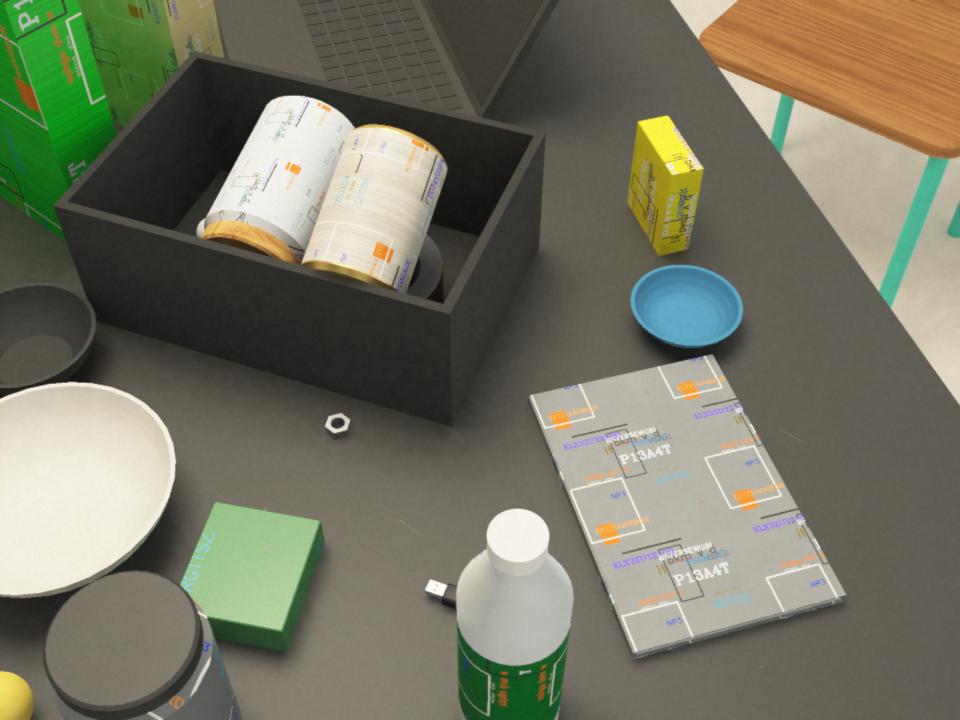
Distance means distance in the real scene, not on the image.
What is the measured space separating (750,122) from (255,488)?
0.578 meters

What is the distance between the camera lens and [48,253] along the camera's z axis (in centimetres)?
96.2

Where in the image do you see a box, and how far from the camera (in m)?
[253,573], 0.734 m

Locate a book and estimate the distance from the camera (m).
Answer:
[680, 506], 0.790 m

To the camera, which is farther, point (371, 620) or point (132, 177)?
point (132, 177)

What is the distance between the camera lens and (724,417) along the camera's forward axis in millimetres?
840

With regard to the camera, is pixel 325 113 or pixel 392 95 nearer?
pixel 325 113

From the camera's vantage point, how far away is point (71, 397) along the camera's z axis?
0.812 meters

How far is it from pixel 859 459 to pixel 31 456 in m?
0.583

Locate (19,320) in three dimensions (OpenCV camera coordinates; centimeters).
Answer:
(-35.3, -3.0, 89.4)

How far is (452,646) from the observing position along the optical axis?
2.401 feet

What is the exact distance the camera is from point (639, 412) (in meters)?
0.842

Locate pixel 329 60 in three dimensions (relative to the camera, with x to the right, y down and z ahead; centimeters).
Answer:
(-14.5, -28.8, 111.8)

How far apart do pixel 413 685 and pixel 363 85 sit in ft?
1.959

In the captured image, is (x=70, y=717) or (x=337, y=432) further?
(x=337, y=432)

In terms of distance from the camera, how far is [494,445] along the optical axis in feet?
2.738

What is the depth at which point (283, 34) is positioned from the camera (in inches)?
45.20

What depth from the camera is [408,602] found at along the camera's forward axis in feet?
2.467

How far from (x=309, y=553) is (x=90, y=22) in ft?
1.729
